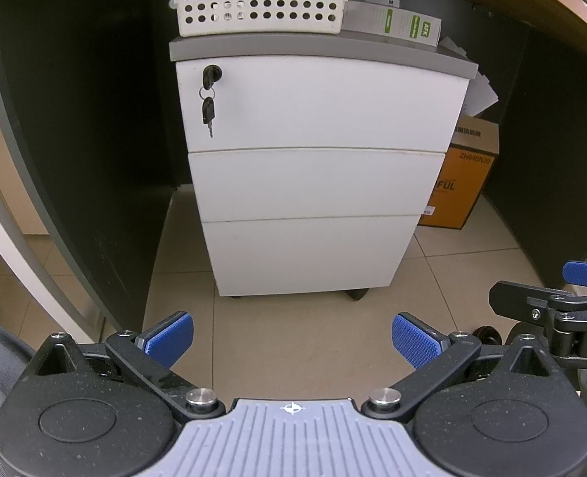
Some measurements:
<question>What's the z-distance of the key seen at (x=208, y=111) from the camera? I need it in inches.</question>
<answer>approximately 12.9 in</answer>
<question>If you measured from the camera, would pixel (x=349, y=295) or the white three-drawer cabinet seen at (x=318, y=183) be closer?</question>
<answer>the white three-drawer cabinet seen at (x=318, y=183)</answer>
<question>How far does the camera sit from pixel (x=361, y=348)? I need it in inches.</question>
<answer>approximately 26.1 in</answer>
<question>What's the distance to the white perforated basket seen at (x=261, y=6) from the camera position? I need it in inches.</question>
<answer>approximately 11.0 in</answer>
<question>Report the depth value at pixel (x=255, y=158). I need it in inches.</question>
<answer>approximately 16.9 in</answer>
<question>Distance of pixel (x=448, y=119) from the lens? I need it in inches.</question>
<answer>approximately 15.7 in</answer>
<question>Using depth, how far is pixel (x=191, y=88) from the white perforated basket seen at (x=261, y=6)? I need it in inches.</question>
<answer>approximately 5.2 in</answer>
